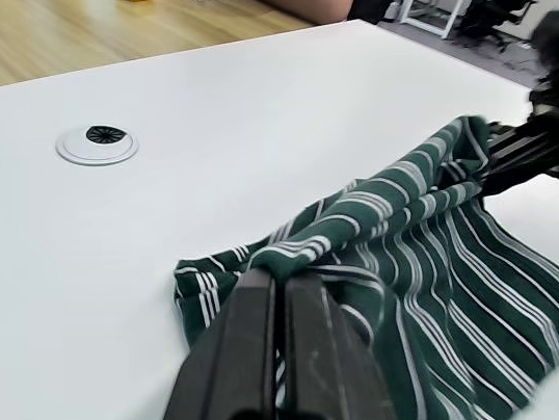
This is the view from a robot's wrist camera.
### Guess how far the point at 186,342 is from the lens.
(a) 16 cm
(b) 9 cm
a

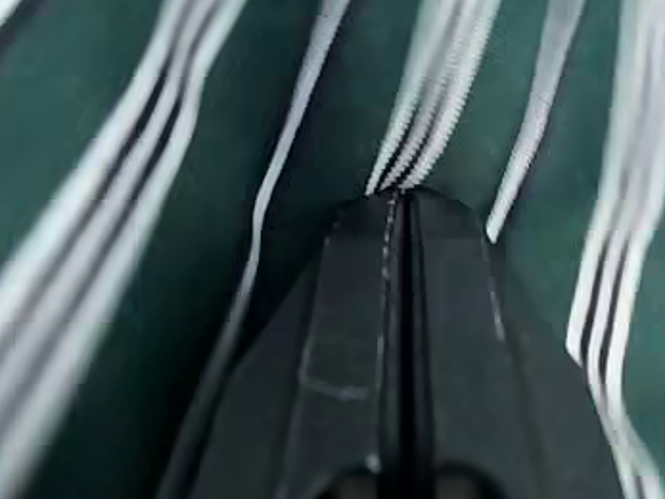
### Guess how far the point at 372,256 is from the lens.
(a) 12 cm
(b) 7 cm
b

